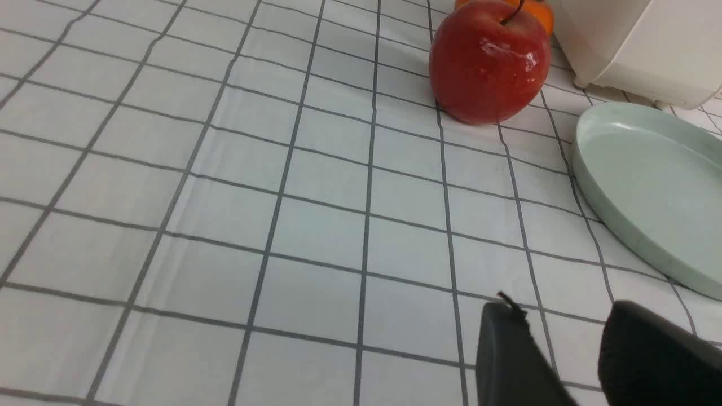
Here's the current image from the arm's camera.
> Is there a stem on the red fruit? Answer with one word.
Yes
> How far is the apple at pixel 487,62 from me, looking through this camera? Give it in mm. Leave out the unit.
308
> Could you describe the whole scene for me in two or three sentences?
A white surface crossed by dark grid lines fills most of the view. Near the top right are a shiny red apple, an orange object partly hidden behind it, a pale green plate-like item and part of a cream-white object. Dark gripper fingers reach in from the bottom right.
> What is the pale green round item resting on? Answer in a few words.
A white surface with grid lines
